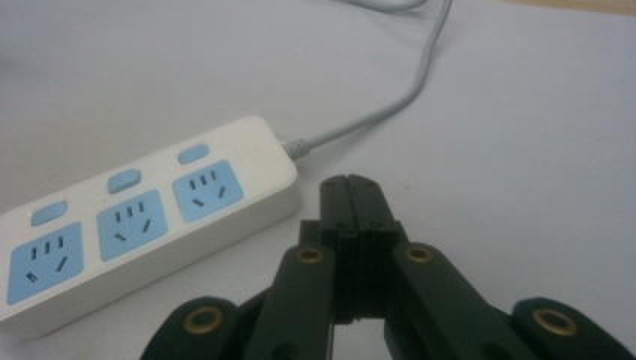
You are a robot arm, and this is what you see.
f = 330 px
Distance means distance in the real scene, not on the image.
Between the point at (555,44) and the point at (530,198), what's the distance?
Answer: 7.4 inches.
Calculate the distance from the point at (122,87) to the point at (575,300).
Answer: 14.7 inches.
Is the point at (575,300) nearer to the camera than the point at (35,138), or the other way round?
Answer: The point at (575,300).
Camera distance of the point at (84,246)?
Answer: 6.5 inches.
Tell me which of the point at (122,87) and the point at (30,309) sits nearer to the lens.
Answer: The point at (30,309).
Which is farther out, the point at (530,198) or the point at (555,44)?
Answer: The point at (555,44).
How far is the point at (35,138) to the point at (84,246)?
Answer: 6.7 inches.
